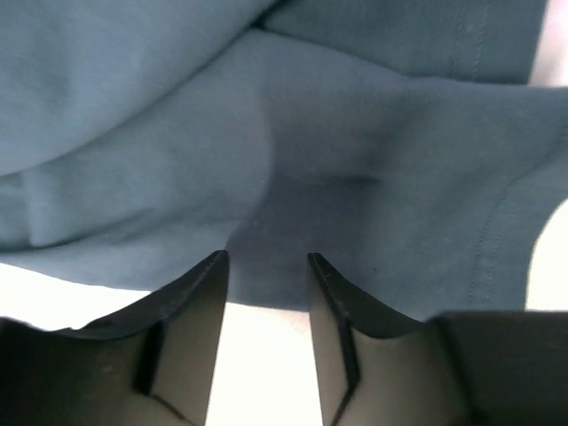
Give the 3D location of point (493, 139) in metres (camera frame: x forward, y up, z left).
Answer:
(0.119, 0.027, -0.074)

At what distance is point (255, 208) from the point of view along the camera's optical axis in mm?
152

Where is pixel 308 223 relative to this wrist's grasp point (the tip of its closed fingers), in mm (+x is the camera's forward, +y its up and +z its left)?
(3, 15, -18)

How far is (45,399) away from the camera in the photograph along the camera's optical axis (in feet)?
0.13

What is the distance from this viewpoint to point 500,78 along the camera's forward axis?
0.12 m

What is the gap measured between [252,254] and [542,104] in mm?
123

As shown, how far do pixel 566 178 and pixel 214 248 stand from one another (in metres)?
0.14

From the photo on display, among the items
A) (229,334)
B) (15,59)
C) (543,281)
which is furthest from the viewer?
(229,334)

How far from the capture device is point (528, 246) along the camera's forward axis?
0.14m

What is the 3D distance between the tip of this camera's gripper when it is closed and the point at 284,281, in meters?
0.02

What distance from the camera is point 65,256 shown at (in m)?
0.18

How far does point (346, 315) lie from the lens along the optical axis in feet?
0.26

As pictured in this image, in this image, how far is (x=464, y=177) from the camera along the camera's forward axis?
133 millimetres

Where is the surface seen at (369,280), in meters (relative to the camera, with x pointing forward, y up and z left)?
(0.157, -0.028, -0.040)

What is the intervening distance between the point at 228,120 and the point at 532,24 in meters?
0.11

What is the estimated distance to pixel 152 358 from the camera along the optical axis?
0.210 feet

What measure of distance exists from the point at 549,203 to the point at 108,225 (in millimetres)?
192

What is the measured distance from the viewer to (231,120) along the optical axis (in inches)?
4.94

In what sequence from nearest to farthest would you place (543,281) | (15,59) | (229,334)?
(15,59)
(543,281)
(229,334)

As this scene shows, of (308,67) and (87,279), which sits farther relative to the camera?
(87,279)

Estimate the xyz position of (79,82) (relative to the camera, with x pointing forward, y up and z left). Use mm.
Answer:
(112, 44, 65)

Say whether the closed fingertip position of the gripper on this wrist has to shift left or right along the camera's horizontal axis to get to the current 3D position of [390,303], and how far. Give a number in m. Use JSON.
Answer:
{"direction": "right", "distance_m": 0.056}

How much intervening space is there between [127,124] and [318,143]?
0.07 metres

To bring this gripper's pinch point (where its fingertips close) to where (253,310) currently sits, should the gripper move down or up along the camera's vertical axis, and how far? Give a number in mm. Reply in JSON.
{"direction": "down", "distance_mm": 30}

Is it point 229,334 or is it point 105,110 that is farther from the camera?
point 229,334

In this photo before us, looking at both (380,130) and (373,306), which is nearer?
(373,306)

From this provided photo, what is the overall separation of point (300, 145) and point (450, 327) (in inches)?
4.12
